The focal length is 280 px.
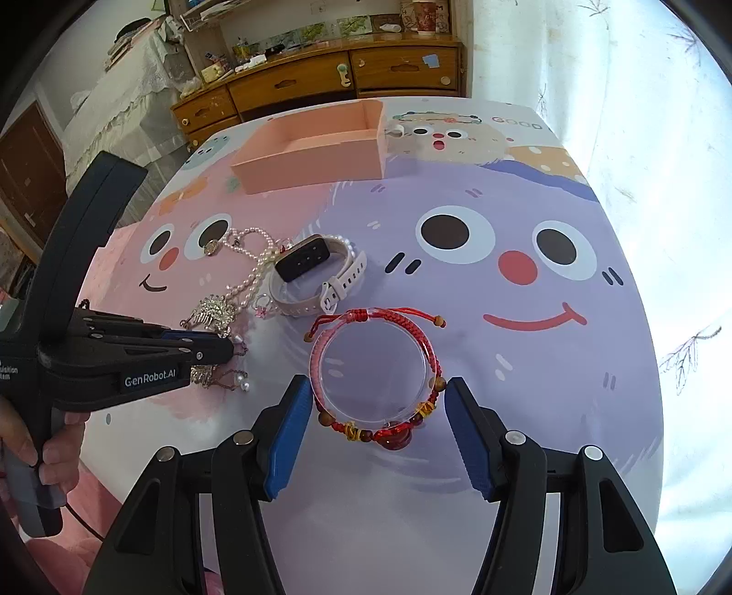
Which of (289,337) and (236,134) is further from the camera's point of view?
(236,134)

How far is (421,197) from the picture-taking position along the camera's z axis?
0.815 feet

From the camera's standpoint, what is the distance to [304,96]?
753 mm

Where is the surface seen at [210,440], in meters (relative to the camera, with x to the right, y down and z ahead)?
(-0.125, 0.093, 0.166)

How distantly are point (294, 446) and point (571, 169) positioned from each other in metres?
0.40

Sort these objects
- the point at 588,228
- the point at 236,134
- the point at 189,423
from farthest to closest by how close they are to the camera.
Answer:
the point at 236,134, the point at 588,228, the point at 189,423

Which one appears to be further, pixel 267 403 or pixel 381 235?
pixel 381 235

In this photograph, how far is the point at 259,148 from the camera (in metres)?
0.30

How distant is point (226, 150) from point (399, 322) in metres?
0.48

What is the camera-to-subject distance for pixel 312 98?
763mm

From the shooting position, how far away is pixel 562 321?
0.17m

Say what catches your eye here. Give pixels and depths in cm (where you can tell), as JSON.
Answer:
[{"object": "wooden dresser", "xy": [320, 87], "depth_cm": 71.8}, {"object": "clear ring", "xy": [373, 366]}]

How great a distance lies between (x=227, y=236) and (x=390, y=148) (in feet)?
0.71

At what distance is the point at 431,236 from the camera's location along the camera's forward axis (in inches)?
8.80

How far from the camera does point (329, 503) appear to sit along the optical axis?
0.464 ft

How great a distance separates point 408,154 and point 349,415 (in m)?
0.29

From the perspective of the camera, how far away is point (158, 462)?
0.05 meters

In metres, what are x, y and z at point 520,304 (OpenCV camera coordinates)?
(0.104, -0.007, 0.186)
